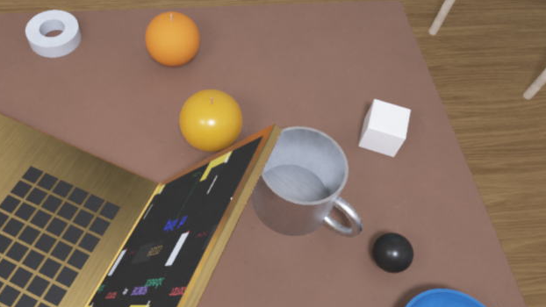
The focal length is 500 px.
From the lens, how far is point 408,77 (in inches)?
26.42

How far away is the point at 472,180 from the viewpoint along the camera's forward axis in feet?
1.971

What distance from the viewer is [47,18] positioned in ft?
2.045

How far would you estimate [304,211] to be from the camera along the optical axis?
1.587ft

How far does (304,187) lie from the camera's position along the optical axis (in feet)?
1.846

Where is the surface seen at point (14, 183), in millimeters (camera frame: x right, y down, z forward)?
(-272, 32, 510)

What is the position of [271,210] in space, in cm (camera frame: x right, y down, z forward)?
(-0.2, 5.6, 50.3)

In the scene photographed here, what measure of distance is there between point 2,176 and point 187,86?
0.236 metres

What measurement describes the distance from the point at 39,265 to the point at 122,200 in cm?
10.0

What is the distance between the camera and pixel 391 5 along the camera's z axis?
0.740 meters

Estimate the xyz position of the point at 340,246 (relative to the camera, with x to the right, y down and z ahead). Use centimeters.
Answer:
(6.9, 9.7, 53.7)

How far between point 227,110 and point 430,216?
0.250 m

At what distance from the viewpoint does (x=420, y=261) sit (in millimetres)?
540

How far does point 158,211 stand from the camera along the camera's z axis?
1.517 ft

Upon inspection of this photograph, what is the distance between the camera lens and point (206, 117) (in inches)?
20.66
